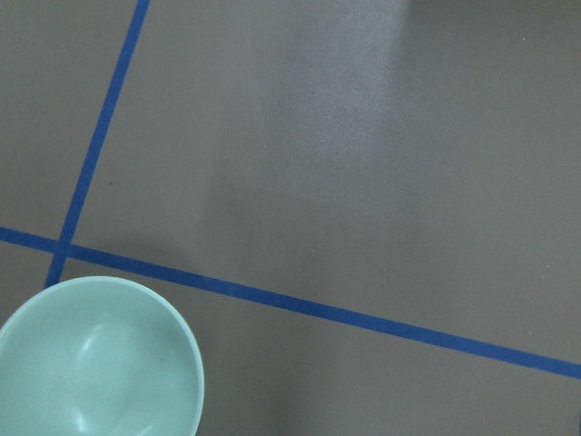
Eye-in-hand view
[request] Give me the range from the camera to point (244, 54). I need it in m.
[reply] Its depth is about 0.344 m.
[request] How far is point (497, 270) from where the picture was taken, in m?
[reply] About 0.316 m from the camera.
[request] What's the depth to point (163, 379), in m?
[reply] Maybe 0.300 m.
